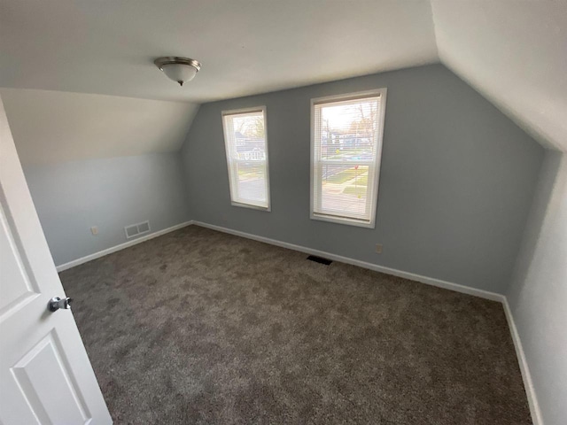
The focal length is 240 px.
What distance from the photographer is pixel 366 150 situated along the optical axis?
8.41ft

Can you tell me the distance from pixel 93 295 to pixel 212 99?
2.83 m

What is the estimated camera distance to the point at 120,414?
55.9 inches

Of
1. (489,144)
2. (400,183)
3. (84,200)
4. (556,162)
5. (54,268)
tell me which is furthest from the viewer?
(84,200)

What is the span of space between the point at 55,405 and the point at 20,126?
2749mm

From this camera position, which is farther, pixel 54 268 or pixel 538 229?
pixel 538 229

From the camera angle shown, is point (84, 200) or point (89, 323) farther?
point (84, 200)

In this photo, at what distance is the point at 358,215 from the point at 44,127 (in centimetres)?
361

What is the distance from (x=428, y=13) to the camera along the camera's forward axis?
1.18 meters

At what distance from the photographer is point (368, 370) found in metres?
1.63

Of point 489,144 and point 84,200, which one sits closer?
point 489,144

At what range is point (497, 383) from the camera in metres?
1.52

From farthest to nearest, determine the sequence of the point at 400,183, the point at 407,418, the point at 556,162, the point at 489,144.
the point at 400,183, the point at 489,144, the point at 556,162, the point at 407,418

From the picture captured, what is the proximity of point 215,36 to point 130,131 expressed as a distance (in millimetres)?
2617

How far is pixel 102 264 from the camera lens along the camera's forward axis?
322 centimetres

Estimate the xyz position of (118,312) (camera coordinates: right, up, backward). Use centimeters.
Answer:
(-160, -97, -229)

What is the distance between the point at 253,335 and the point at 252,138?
100 inches

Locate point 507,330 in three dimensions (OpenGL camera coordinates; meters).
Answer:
(1.81, -0.96, -1.91)

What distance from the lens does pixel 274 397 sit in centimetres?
148

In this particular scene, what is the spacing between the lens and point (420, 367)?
1.64 m

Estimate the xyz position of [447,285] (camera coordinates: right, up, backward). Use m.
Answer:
(1.71, -0.76, -2.46)

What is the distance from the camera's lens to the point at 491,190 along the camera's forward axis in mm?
2064

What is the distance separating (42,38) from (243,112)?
7.38 feet
